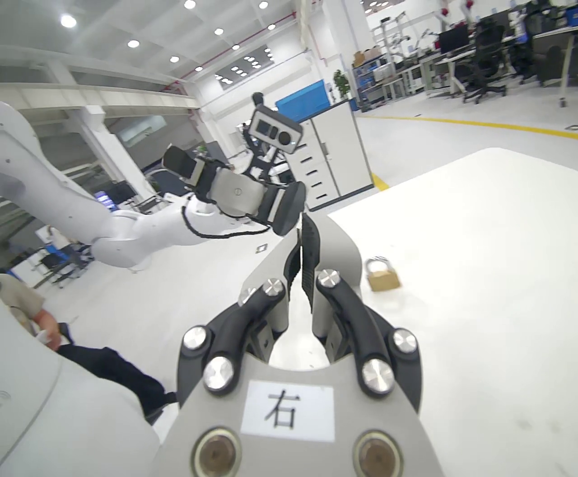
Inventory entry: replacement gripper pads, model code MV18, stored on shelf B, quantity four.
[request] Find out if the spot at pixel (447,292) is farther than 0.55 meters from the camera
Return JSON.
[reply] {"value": false}
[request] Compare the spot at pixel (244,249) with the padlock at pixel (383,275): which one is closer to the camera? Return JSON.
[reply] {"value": "padlock at pixel (383,275)"}
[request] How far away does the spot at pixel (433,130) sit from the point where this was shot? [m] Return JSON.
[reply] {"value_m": 2.89}
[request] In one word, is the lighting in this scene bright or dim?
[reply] Bright
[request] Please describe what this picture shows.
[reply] A robotic gripper reaches over a white table holding a small padlock, with another white robotic arm, a seated person, a cabinet and office furniture visible in a large indoor workspace.
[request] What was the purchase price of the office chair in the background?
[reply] The photograph does not reveal what the chair cost.
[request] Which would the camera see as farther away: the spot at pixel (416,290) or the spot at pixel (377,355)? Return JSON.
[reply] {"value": "spot at pixel (416,290)"}
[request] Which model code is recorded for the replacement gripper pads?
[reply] Model code MV18
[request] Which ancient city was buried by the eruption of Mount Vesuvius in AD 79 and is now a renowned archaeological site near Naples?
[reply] Pompeii
